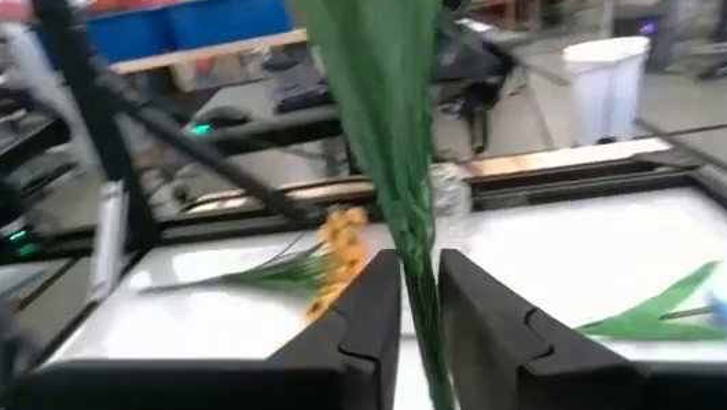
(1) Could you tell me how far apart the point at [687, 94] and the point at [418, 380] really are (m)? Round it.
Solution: 4.03 m
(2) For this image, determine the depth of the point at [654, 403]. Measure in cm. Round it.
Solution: 3 cm
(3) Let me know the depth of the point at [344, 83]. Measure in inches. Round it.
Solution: 4 in
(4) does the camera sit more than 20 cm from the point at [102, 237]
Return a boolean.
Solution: true
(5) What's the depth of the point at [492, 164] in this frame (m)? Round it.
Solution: 0.70 m
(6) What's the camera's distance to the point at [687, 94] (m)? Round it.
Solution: 3.35 m
